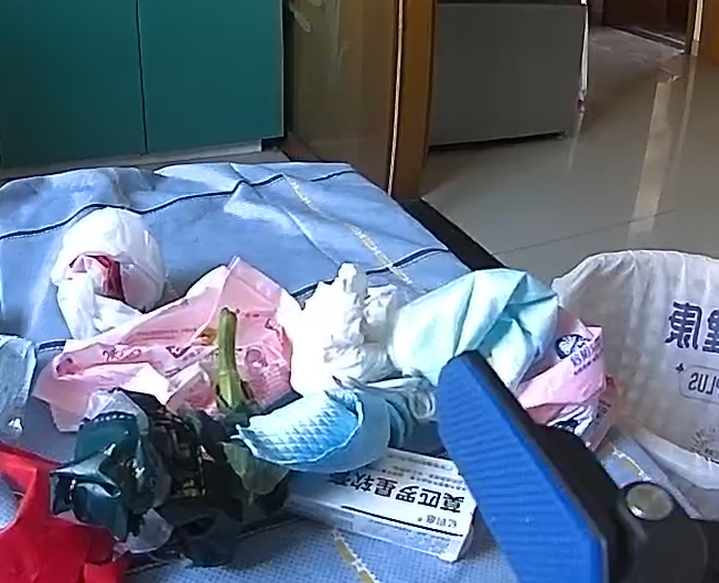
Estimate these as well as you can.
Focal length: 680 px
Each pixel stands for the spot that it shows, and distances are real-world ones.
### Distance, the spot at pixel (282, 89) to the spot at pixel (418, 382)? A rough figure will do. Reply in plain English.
It comes to 6ft.

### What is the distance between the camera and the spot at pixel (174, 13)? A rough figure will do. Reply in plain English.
5ft.

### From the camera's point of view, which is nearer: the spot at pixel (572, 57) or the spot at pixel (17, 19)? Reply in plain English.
Should be the spot at pixel (17, 19).

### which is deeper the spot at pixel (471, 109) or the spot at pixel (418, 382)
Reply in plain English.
The spot at pixel (471, 109) is the farther one.

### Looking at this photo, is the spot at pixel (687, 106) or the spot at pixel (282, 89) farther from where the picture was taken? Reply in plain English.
The spot at pixel (687, 106), it's more distant.

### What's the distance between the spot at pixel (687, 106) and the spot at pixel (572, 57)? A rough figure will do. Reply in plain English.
Best guess: 4ft.

